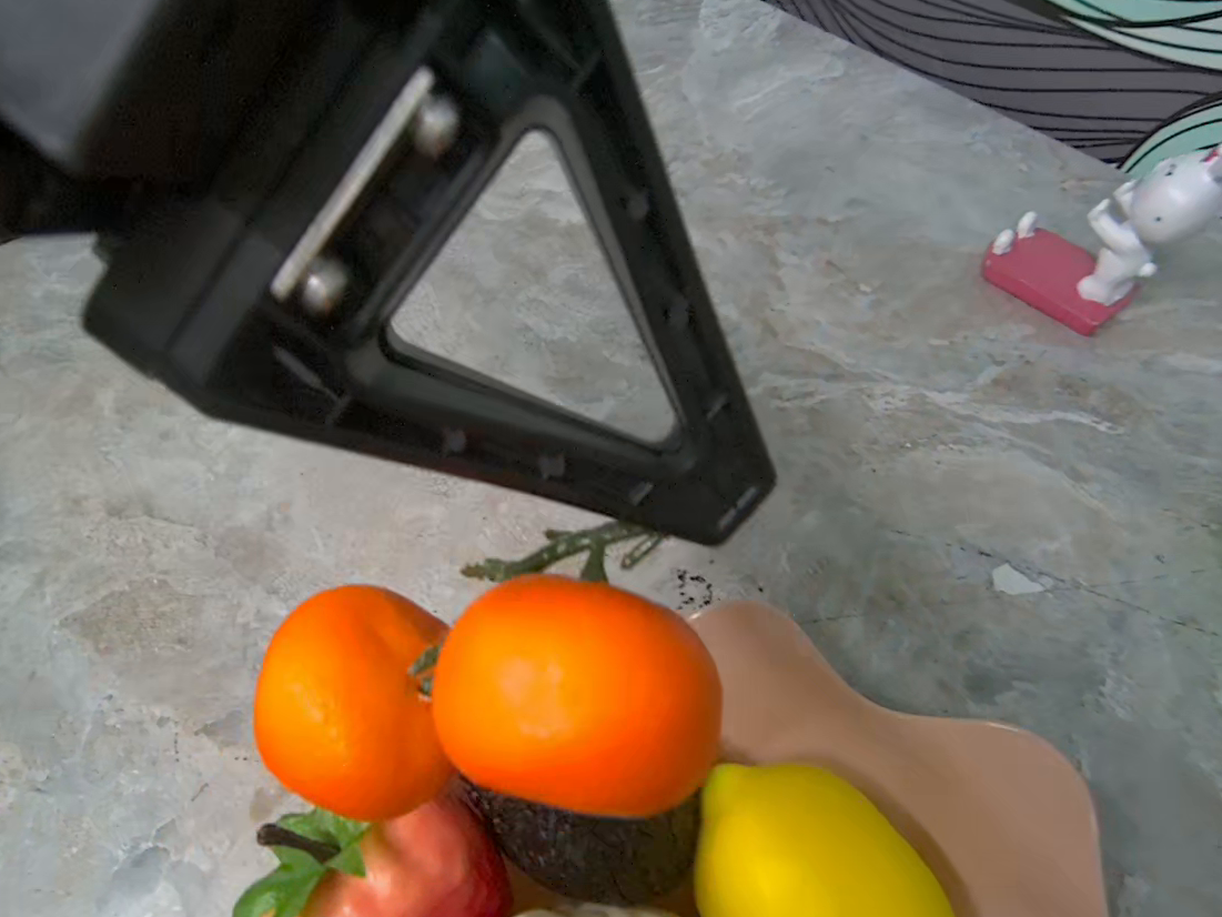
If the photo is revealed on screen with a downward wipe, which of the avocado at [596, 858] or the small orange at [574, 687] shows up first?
the small orange
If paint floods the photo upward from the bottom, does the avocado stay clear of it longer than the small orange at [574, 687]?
no
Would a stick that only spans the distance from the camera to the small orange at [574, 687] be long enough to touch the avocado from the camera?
no
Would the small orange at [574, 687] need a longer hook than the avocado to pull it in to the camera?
no
